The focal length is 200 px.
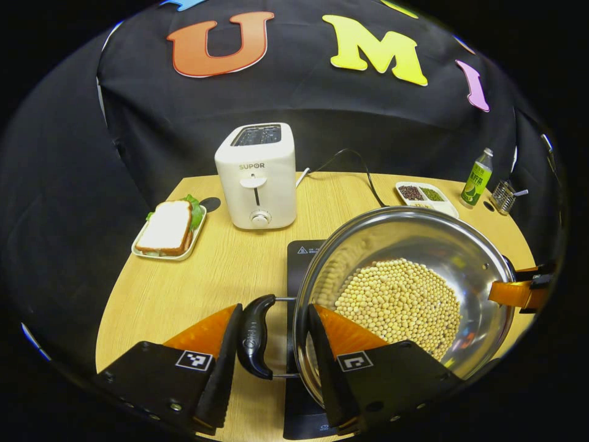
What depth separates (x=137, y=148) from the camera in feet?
1.387

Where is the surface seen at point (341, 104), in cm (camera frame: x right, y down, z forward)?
(13.5, -36.4, 44.0)

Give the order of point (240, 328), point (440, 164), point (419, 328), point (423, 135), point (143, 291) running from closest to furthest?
point (240, 328) < point (419, 328) < point (143, 291) < point (423, 135) < point (440, 164)

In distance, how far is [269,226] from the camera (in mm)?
333

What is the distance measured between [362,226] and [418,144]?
1.879 ft

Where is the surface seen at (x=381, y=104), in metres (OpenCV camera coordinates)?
(0.263, -0.386, 0.436)

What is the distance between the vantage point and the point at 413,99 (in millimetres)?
409

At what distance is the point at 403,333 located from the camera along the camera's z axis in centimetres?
14.8

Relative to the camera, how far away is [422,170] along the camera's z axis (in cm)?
59.6

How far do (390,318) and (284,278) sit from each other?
6.28 inches

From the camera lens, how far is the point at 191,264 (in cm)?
27.9

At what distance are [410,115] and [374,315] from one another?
0.631 m

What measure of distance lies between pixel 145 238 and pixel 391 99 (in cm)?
72.0

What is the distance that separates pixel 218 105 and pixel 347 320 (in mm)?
563

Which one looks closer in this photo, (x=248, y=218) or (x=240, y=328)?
(x=240, y=328)

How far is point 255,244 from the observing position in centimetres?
32.1

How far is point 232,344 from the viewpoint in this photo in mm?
88

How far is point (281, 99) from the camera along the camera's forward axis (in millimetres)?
422

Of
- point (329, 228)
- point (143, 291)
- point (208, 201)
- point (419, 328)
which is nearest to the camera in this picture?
point (419, 328)

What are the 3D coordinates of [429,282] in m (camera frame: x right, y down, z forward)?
(0.174, 0.087, 0.194)

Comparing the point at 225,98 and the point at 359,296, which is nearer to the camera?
the point at 359,296

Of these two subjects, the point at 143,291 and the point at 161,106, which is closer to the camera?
the point at 143,291

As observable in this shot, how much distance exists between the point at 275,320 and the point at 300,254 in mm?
101
